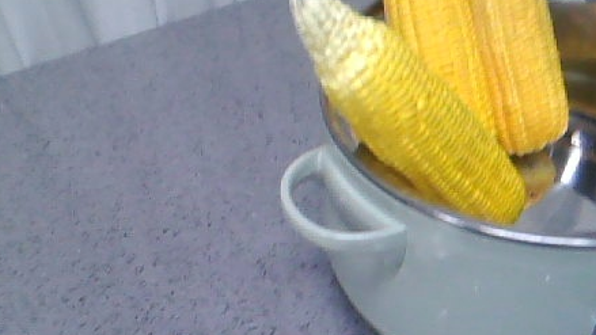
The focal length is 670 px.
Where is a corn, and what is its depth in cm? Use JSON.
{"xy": [403, 111], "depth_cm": 29.9}
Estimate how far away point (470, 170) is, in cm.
33.2
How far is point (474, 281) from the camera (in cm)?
30.1
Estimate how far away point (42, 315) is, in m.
0.433
